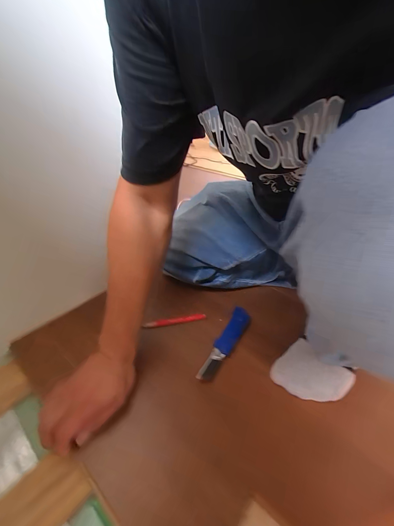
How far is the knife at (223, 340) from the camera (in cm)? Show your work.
Opposite edges: (245, 310), (203, 381)
Real size across the line of sight: about 16.0 cm
Size in the image = sqrt((245 - 203)^2 + (381 - 310)^2) = 82 px
Focal length: about 230 px
Depth = focal length * real size / size in the image = 230 * 16.0 / 82 = 44.9 cm
